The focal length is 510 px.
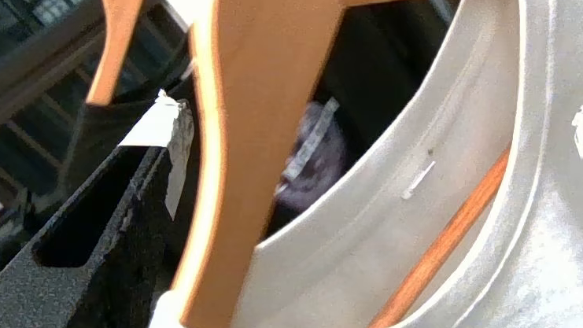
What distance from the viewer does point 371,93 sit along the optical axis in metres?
0.643

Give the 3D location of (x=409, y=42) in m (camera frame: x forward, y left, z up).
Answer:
(0.618, -0.149, 0.153)

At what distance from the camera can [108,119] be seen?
1.771 feet

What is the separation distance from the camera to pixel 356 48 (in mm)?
612

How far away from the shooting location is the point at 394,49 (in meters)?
0.623

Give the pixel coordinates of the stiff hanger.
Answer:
[257, 83]

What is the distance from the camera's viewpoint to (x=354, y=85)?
2.091 feet

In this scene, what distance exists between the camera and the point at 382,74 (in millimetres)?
632

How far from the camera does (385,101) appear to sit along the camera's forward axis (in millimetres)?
648

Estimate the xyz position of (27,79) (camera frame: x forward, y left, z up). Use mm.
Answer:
(1600, 790, 256)

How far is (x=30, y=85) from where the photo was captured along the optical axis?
5.263 ft
